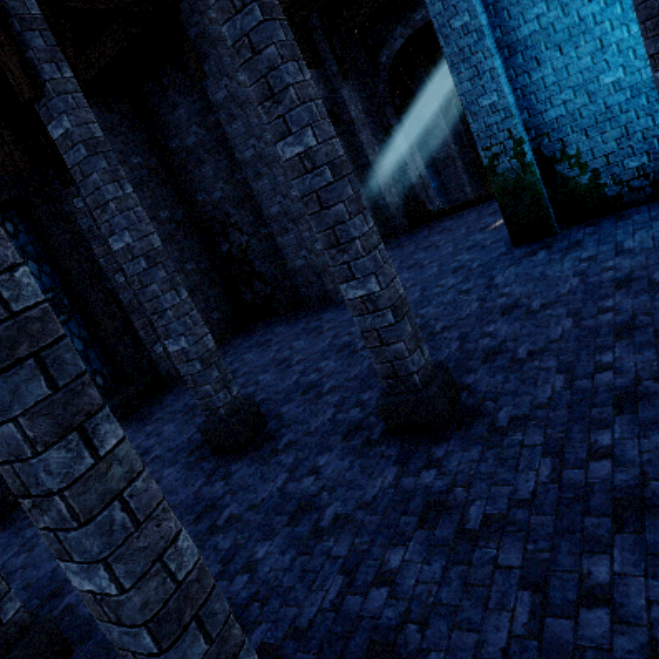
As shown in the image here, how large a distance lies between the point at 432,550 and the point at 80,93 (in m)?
6.79

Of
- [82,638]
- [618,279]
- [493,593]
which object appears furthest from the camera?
[618,279]

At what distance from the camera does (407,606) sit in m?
4.08

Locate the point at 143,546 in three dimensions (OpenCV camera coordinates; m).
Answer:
(-0.96, 1.11, 2.61)

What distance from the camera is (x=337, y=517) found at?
541cm

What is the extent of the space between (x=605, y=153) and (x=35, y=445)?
10984 mm

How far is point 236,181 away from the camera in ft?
45.1

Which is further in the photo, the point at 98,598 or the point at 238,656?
the point at 238,656

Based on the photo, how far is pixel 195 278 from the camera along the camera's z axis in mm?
14389

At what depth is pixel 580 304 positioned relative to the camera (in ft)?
25.5

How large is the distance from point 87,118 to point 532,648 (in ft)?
23.8

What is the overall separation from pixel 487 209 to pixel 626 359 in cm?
1096

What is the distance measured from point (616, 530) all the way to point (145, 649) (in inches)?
130

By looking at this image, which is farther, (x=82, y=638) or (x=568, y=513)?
(x=82, y=638)

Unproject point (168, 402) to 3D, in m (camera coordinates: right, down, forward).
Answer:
(-3.72, 1.66, 11.69)

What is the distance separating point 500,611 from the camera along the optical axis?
12.4 feet

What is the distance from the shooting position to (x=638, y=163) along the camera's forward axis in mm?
10367

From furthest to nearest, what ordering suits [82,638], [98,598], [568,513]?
[82,638], [568,513], [98,598]

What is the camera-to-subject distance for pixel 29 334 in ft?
7.68

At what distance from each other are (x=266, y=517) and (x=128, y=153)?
11.0 meters

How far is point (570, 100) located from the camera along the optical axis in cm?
1031

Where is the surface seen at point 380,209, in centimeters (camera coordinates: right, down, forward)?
(159, -402, 1828)
